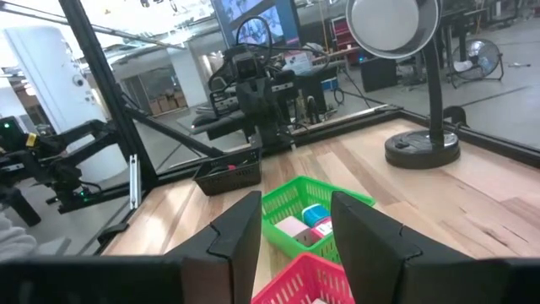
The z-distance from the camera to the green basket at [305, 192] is 44 centimeters.
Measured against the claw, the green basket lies right.
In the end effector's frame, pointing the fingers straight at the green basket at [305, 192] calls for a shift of 4 centimeters right and 16 centimeters down.
